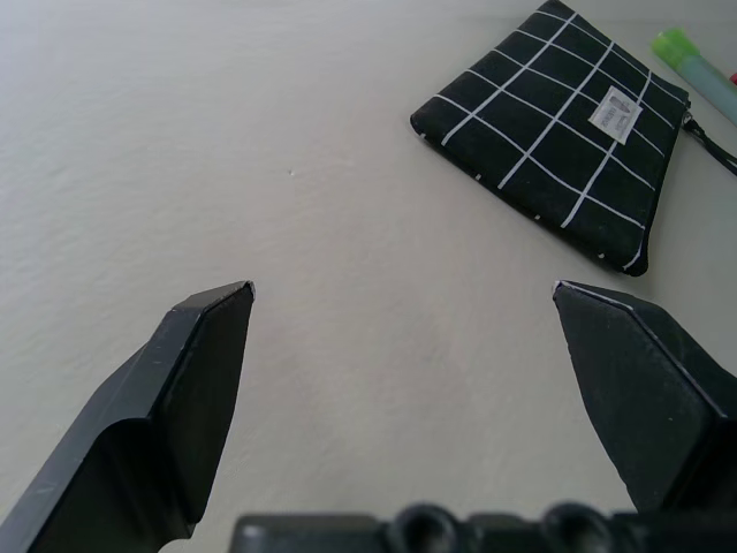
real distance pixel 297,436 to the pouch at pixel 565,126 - 22.1 centimetres
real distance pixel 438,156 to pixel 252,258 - 11.5 centimetres
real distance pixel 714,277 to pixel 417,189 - 17.5 centimetres
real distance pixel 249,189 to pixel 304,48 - 11.1 centimetres
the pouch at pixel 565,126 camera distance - 25.4 centimetres
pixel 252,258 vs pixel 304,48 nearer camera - pixel 252,258
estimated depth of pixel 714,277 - 24.5 centimetres
